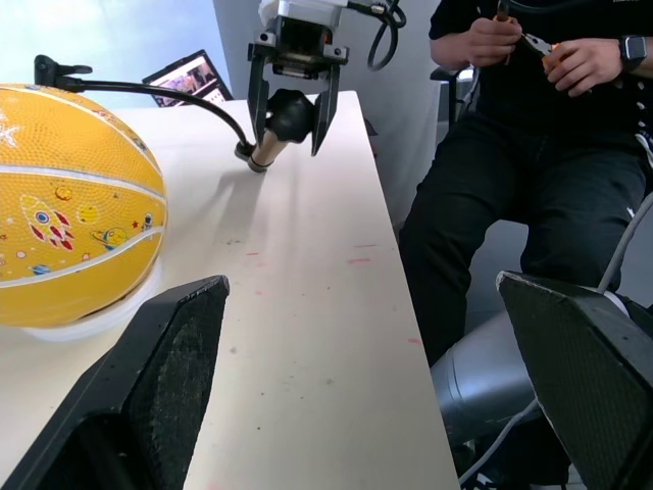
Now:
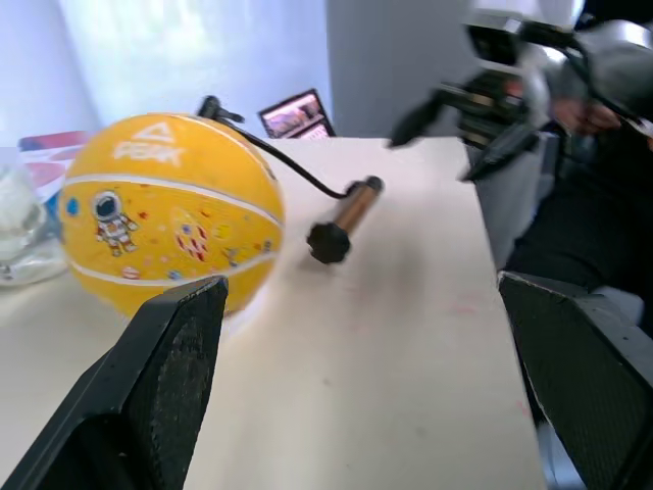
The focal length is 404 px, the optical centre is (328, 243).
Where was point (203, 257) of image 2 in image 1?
[70, 245]
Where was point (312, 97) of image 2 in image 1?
[202, 59]
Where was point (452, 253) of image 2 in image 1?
[349, 206]
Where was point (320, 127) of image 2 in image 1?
[215, 91]
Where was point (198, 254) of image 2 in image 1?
[63, 243]
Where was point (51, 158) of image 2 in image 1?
out of view
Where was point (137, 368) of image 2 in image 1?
on the gripper
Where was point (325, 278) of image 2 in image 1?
[224, 248]
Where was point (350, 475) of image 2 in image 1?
[259, 439]
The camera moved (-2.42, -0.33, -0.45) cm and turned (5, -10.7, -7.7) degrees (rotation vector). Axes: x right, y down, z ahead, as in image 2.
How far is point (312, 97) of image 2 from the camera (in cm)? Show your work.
In image 1: (202, 59)
Lens distortion: small
With the camera's turn undone = (202, 59) rotated by (-5, 10.7, 7.7) degrees = (305, 96)
Parallax in x = 305 - 312 = -7 px, too small to triangulate
Depth ~ 117.5 cm
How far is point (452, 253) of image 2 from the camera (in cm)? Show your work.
In image 1: (349, 206)
Lens distortion: small
With the camera's turn undone = (349, 206) rotated by (-5, 10.7, 7.7) degrees = (428, 249)
Parallax in x = 428 - 452 = -24 px
Pixels from centre = 428 - 328 = 100 px
Depth = (focal length * move right - pixels from centre * move ahead) / parallax = (404 * (-2.42) - 100 * (-0.45)) / (-24) = (-977.68 - (-45)) / (-24) = -932.68 / (-24) = 38.9 cm
